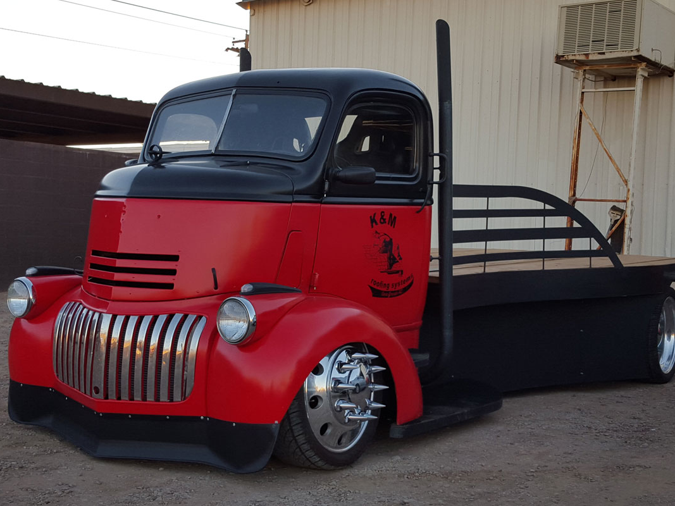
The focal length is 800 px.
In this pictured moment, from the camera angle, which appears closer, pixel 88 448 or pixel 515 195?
pixel 88 448

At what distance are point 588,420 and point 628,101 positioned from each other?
670cm

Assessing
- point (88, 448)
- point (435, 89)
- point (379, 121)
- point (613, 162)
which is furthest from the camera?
point (435, 89)

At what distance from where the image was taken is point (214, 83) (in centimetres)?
508

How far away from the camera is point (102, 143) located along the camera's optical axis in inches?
875

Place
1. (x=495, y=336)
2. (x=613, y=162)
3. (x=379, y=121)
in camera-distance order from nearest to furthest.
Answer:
(x=379, y=121)
(x=495, y=336)
(x=613, y=162)

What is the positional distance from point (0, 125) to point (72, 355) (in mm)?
16775

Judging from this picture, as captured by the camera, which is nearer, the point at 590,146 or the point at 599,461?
the point at 599,461

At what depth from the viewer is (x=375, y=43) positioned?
13.3 metres

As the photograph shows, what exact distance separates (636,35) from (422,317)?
20.6 ft

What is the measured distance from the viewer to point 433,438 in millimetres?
4817

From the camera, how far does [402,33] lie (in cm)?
1300

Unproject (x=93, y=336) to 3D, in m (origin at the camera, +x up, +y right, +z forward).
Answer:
(-0.42, -1.23, 4.09)

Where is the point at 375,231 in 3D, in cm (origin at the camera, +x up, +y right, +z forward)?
(12, 22, 469)

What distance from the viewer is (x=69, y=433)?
4.29 meters

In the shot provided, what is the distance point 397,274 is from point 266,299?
119cm

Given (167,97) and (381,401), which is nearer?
(381,401)

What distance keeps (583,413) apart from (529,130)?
22.6 feet

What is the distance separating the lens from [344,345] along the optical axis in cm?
408

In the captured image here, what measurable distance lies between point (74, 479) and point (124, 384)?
498 millimetres

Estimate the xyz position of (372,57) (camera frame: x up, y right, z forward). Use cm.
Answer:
(324, 58, 1329)

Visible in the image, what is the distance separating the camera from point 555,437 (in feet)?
16.0

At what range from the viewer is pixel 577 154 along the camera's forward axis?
1063cm
